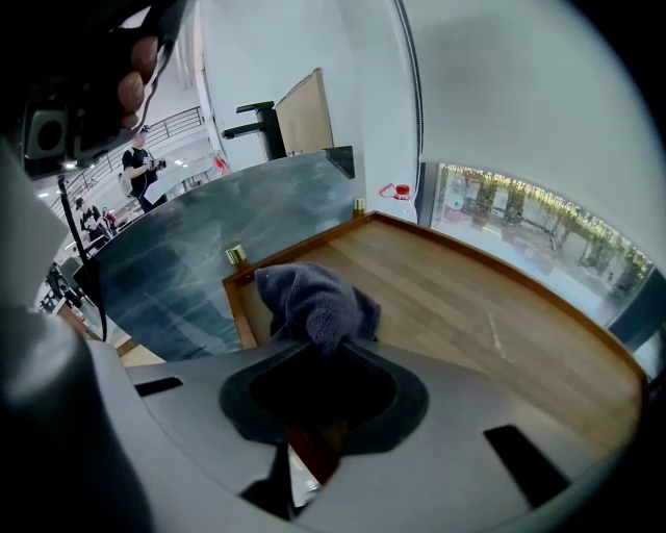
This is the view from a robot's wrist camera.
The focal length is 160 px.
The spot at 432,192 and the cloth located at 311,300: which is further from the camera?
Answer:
the spot at 432,192
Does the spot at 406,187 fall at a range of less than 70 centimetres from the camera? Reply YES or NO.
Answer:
YES
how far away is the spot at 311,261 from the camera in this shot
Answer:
21.8 centimetres
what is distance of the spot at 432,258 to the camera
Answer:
20.0 centimetres
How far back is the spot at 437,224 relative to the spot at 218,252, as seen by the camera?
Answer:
40.1 centimetres
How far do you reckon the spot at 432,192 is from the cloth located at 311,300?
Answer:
60.4 centimetres
